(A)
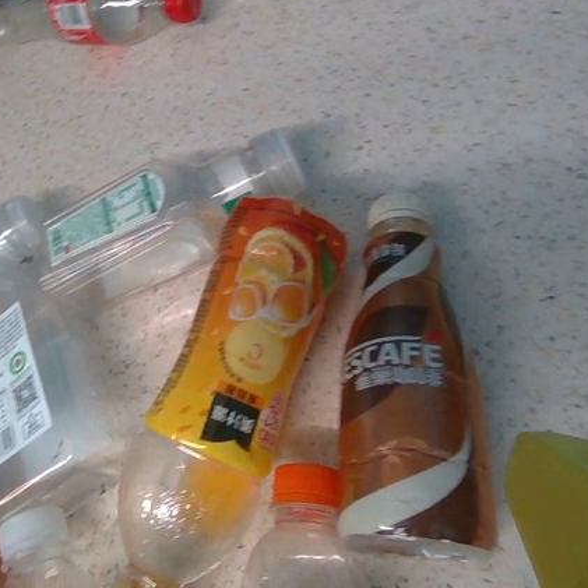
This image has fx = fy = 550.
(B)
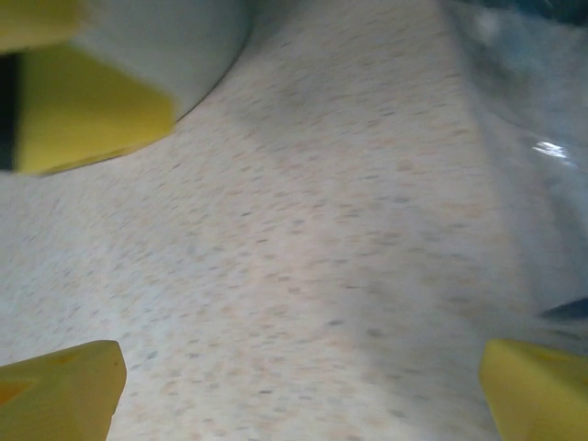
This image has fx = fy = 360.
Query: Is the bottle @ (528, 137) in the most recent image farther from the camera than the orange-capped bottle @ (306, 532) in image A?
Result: No
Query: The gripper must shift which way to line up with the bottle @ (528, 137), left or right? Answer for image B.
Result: right
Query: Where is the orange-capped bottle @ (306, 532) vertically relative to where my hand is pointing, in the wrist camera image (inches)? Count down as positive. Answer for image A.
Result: 5.2
